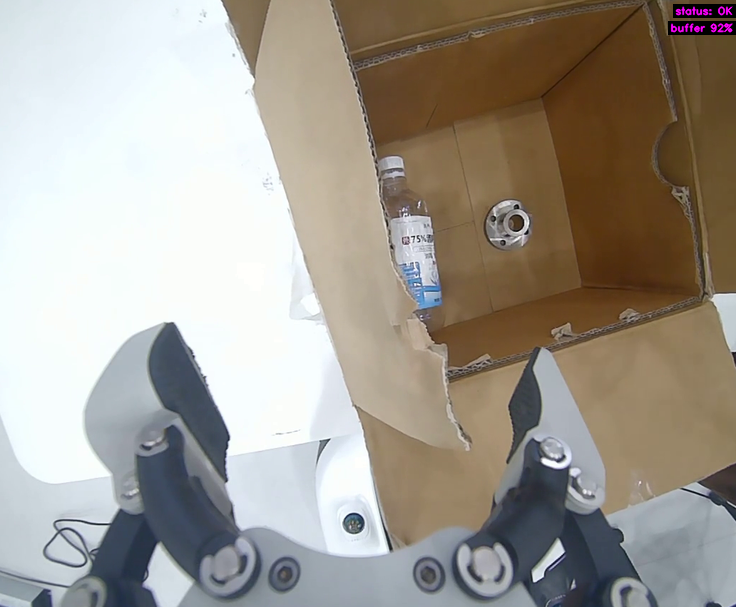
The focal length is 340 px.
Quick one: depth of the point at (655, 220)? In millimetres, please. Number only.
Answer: 298
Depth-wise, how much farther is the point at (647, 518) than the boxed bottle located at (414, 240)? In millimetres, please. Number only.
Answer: 778
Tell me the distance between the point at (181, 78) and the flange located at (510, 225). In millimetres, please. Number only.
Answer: 403
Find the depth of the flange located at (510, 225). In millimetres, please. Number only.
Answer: 401
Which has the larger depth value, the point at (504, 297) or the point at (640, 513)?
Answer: point at (640, 513)
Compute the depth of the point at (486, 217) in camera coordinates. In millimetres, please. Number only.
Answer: 403
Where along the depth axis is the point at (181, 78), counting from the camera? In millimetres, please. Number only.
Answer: 378
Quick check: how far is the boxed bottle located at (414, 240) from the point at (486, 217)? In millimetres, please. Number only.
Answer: 116
